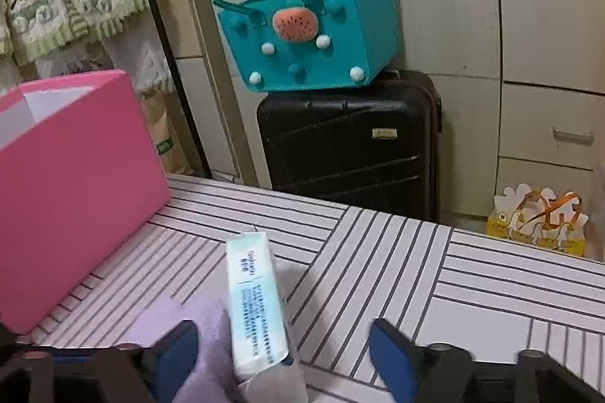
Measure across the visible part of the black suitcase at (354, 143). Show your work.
Actual span: about 35.4 cm
Endpoints: (262, 141), (438, 146)
Span in pixels = sqrt((438 - 262)^2 + (146 - 141)^2) = 176 px
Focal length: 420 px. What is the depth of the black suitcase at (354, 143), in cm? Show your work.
Depth = focal length * actual span / span in pixels = 420 * 35.4 / 176 = 84.5 cm
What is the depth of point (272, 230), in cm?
25.9
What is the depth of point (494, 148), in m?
0.849
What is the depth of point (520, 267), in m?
0.197
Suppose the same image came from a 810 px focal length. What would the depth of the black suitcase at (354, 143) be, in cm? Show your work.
Depth = focal length * actual span / span in pixels = 810 * 35.4 / 176 = 162.9 cm
